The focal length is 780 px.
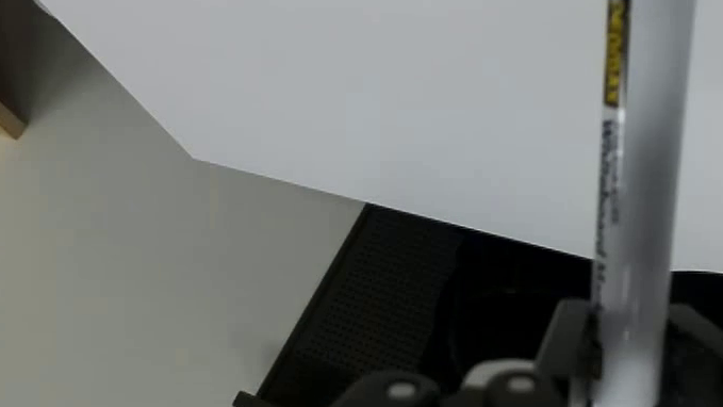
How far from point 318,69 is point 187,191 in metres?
0.820

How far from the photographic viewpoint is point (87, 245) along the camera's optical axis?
1302mm

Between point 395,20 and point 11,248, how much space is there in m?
1.055

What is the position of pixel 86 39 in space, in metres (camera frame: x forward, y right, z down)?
(0.690, -0.218, -0.131)

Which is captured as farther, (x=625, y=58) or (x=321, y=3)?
(x=321, y=3)

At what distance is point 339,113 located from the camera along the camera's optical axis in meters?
0.578

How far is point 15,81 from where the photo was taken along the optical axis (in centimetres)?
149.8

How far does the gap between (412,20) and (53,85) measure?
1.178 meters

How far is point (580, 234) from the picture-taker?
1.807 ft

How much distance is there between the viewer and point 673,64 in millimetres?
129

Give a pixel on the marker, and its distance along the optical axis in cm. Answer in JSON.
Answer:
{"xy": [647, 126], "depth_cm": 13.3}

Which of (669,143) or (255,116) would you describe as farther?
(255,116)

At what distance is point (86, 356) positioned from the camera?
1209 mm

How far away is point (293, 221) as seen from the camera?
1.257 meters

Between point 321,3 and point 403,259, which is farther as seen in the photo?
point 403,259

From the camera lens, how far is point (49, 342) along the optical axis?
4.033 ft

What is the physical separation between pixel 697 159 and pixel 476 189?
0.617 feet

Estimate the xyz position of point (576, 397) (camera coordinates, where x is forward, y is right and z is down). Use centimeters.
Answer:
(11.8, 3.4, 3.1)
